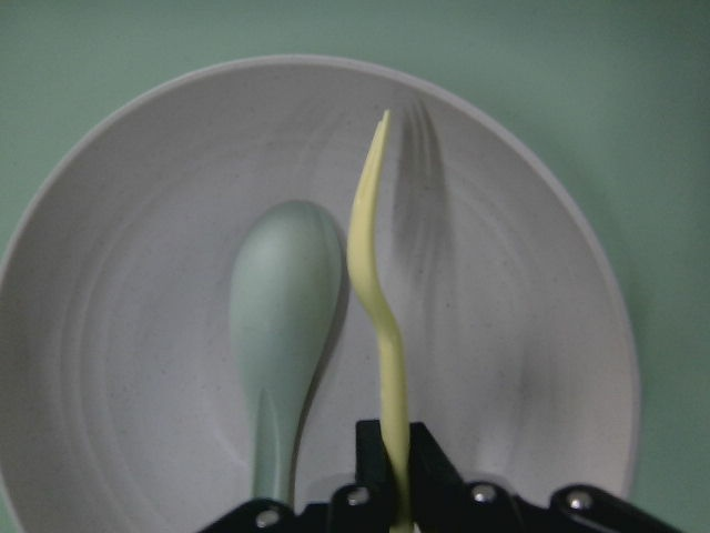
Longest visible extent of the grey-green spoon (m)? 0.091
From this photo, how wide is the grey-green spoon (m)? 0.029
